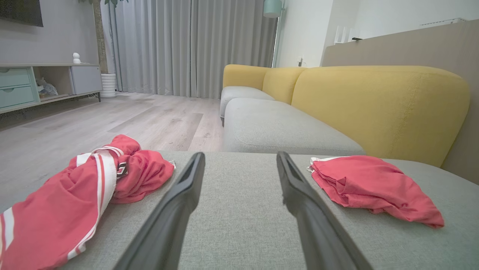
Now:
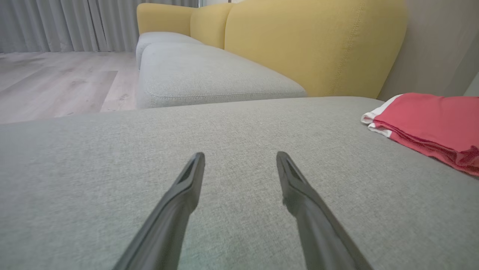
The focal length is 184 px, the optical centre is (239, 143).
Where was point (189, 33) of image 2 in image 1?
[262, 88]
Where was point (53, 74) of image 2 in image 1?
[160, 111]
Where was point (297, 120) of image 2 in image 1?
hidden
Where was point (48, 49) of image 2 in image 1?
[156, 92]
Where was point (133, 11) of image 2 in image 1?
[220, 69]
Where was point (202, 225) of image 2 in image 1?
[286, 214]
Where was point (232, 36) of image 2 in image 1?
[300, 95]
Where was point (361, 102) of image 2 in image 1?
[411, 167]
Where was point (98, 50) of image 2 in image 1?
[190, 96]
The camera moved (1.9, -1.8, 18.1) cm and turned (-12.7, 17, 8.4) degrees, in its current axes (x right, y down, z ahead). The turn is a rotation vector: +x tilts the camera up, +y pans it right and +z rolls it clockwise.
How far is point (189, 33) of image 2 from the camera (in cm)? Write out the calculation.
Same point in image 1: (262, 88)
Lens distortion: small
With the camera's turn undone = (262, 88) rotated by (12.7, -17, -8.4) degrees = (194, 39)
Parallax in y = 39 - 33 = 6 px, too small to triangulate
Depth ≈ 234.4 cm
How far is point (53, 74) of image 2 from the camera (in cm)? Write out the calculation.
Same point in image 1: (160, 111)
Lens distortion: too large to triangulate
Depth ≈ 159.1 cm
